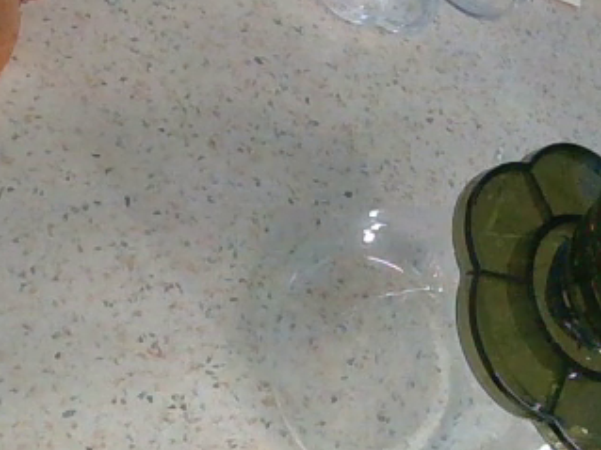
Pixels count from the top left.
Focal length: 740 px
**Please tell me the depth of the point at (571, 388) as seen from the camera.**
approx. 209mm

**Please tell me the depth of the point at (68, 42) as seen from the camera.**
approx. 293mm

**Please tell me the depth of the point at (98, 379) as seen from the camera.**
approx. 260mm

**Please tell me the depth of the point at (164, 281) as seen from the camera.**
approx. 283mm

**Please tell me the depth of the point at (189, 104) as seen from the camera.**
approx. 311mm

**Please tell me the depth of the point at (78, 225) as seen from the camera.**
approx. 273mm

